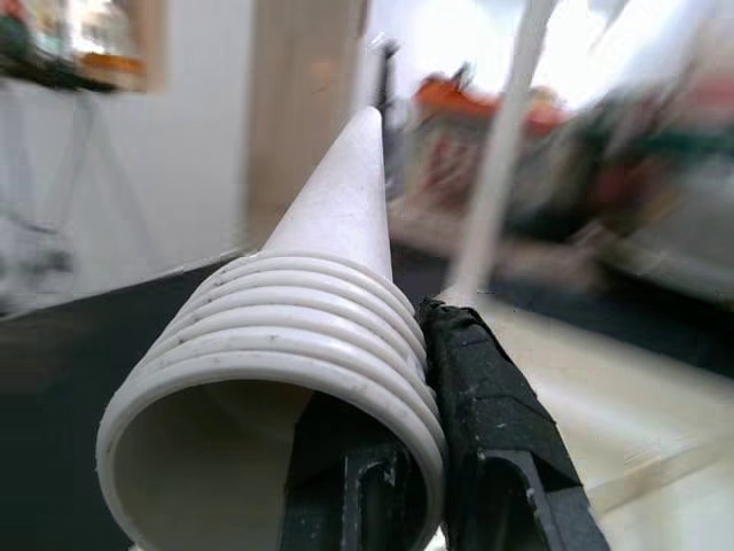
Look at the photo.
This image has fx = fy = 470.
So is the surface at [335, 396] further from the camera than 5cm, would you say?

yes

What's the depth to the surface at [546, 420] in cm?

6.4cm

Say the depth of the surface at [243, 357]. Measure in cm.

5.5cm

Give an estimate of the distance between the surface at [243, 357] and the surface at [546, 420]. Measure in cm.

4.2cm

